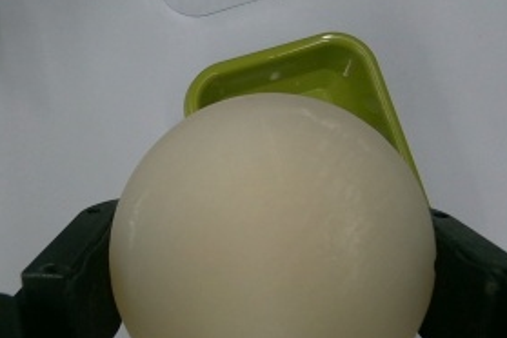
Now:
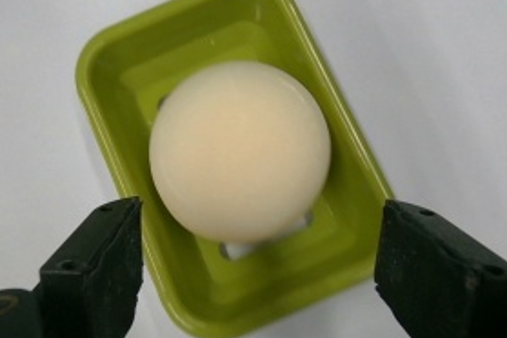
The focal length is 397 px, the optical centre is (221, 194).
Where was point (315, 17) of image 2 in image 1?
[382, 70]
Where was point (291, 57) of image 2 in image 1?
[367, 107]
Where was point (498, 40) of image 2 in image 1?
out of view
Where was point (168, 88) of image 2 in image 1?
hidden
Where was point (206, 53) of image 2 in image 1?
[290, 91]
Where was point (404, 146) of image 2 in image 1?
[445, 190]
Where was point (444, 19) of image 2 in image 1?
[491, 86]
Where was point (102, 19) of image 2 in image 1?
[199, 46]
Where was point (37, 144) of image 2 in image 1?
[131, 147]
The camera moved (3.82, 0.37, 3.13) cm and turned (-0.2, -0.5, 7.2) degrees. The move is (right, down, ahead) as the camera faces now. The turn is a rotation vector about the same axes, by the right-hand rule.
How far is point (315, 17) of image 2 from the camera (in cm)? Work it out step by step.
In image 1: (382, 70)
Lens distortion: small
Without the rotation = (382, 70) rotated by (0.2, 0.5, -7.2) degrees = (369, 49)
Parallax in x = 369 - 315 = 54 px
Pixels from centre = 369 - 221 = 148 px
Depth = (focal length * move right - pixels from centre * move ahead) / parallax = (397 * 3.82 - 148 * 3.13) / 54 = (1516.54 - 463.24) / 54 = 1053.3 / 54 = 19.5 cm
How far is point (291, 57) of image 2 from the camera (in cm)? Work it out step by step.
In image 1: (367, 107)
Lens distortion: small
Without the rotation = (367, 107) rotated by (0.2, 0.5, -7.2) degrees = (359, 87)
Parallax in x = 359 - 291 = 68 px
Pixels from centre = 359 - 221 = 138 px
Depth = (focal length * move right - pixels from centre * move ahead) / parallax = (397 * 3.82 - 138 * 3.13) / 68 = (1516.54 - 431.94) / 68 = 1084.6 / 68 = 15.9 cm
